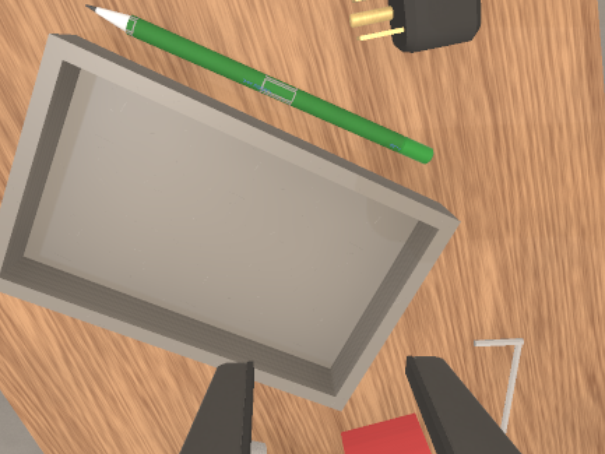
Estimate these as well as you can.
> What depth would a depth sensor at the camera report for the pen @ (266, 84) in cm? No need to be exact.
Estimated at 18 cm.
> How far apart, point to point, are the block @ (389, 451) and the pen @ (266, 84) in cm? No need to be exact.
Approximately 19 cm.
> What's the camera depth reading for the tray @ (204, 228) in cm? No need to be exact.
20 cm or so.
